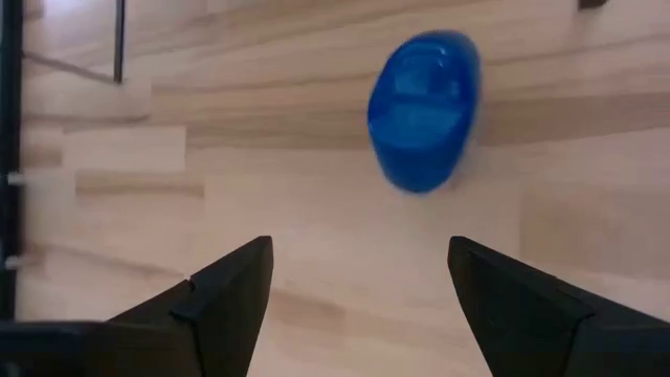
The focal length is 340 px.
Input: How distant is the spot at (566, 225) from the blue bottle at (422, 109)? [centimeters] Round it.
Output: 12 cm
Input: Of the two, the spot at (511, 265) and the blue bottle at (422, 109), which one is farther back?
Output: The blue bottle at (422, 109)
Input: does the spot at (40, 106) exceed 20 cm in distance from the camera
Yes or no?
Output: Yes
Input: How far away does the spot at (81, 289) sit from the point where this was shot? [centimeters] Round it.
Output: 38 cm
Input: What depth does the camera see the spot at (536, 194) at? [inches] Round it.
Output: 7 in
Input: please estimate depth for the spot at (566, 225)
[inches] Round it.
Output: 7 in
